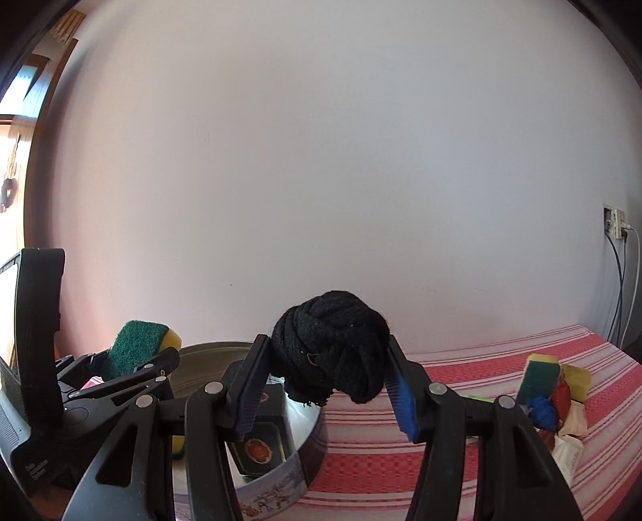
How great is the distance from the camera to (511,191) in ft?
1.087

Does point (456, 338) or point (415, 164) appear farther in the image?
point (456, 338)

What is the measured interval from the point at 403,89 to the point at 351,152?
6.03 inches

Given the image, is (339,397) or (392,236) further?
(392,236)

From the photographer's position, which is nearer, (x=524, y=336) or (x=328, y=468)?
(x=328, y=468)

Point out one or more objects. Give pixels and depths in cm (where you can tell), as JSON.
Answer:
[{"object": "white sachet", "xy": [566, 453]}, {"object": "wall socket", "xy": [616, 223]}, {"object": "black box", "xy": [261, 437], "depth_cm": 16.9}]

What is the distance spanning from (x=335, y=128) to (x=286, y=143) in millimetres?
81

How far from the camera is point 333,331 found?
97 millimetres

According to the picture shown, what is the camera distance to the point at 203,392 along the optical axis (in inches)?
2.71

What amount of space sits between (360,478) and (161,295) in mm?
475

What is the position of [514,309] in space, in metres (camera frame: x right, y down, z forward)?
(0.379, 0.070, 0.378)

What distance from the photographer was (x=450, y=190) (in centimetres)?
34.5

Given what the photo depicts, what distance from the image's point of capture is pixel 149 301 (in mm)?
441

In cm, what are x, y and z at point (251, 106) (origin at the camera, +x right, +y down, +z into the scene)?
(-11.9, -28.5, 33.8)

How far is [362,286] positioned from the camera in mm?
393

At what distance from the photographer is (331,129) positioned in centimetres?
34.0

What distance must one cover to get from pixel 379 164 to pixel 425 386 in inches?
13.67

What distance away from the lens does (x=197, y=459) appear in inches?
1.67
